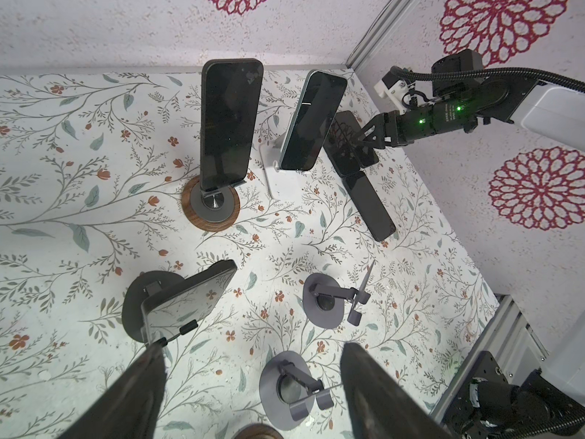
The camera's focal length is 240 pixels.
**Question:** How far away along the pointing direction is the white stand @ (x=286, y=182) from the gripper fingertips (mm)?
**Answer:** 381 mm or so.

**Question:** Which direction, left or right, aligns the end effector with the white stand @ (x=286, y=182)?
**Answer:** Right, no doubt.

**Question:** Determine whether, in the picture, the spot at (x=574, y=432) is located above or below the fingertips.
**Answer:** The spot at (x=574, y=432) appears below the fingertips in the picture.

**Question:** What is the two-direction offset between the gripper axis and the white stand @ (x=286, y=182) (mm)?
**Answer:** Aligning the claw with the white stand @ (x=286, y=182) in the gripper's own frame takes 60 mm to the right and 64 mm down.

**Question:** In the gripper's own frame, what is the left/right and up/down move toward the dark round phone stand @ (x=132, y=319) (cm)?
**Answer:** Shift 14.7 cm to the left and 14.9 cm down.

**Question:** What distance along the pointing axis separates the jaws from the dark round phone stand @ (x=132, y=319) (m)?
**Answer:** About 0.156 m.

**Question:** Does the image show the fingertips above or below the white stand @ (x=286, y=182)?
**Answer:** The fingertips appear below the white stand @ (x=286, y=182) in the image.

